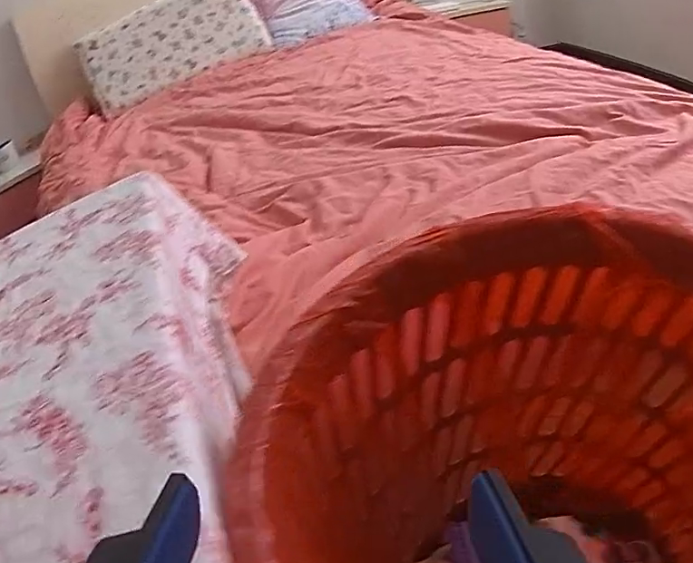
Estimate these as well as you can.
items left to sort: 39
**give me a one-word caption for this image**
Bedroom

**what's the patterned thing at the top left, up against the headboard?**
It's a pillow with a small print on a pale background.

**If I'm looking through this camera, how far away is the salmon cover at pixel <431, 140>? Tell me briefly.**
103.1 centimeters, roughly.

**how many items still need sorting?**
There are 39 items left to sort.

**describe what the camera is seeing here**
A gripper is over a red slatted plastic basket with some fabric at the bottom, next to a surface draped in a floral cloth, with a bed in salmon bedding behind.

